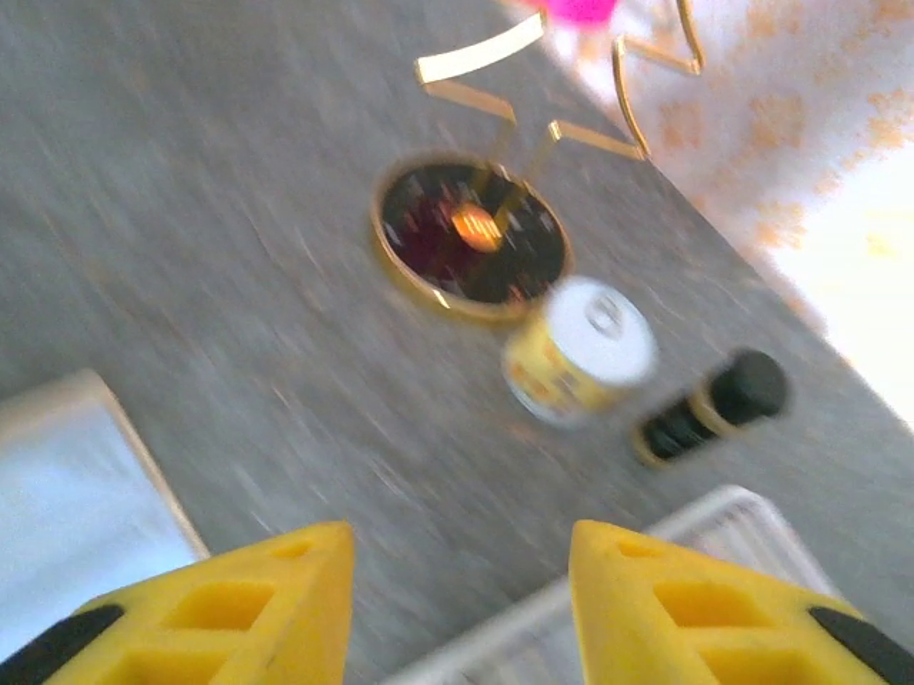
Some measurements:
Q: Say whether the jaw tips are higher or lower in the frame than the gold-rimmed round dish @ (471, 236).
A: lower
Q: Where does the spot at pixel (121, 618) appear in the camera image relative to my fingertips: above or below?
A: below
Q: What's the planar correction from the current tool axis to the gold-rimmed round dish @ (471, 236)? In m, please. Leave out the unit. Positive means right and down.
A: (0.006, 0.038)
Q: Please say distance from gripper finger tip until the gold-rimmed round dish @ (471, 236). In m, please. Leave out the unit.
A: 0.330
